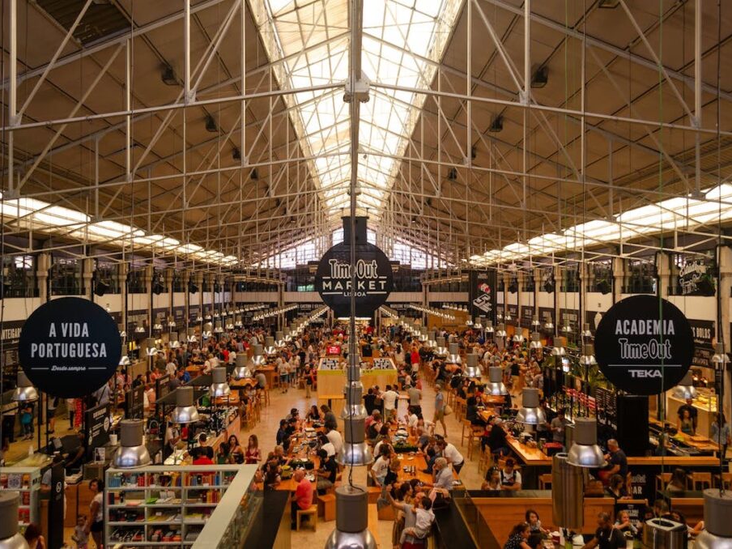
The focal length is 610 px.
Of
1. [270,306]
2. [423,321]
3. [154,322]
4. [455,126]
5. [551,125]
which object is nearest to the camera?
[551,125]

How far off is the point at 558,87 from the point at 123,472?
27.5 feet

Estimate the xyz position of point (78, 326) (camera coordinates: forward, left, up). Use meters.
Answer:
(4.72, 2.25, -0.41)

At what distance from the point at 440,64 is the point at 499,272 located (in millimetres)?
21615

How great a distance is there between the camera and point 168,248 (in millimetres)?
22869

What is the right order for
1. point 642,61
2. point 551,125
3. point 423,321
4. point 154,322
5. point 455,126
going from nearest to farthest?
point 642,61 < point 551,125 < point 455,126 < point 154,322 < point 423,321

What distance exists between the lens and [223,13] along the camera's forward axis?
833cm

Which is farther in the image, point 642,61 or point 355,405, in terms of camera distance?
point 642,61

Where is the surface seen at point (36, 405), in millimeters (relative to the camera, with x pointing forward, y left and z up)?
(15511, 8505, -3371)

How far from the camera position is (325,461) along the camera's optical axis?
9.98 meters

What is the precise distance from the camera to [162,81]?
30.1 ft

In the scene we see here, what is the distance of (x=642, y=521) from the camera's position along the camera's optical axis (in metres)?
8.40

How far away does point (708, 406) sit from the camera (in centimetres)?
1412

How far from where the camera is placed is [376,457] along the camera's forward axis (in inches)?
389

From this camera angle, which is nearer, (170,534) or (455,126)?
(170,534)

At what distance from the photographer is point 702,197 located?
24.2 feet

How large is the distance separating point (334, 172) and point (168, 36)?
18.2m

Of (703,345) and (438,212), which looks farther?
(438,212)

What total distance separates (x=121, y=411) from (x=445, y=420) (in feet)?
27.4

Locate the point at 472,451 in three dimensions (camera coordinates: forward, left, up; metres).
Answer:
(12.93, -2.26, -3.76)

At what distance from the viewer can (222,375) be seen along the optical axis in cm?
1031

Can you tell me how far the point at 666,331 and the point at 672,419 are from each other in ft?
42.2

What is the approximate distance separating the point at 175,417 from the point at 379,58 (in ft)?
27.2
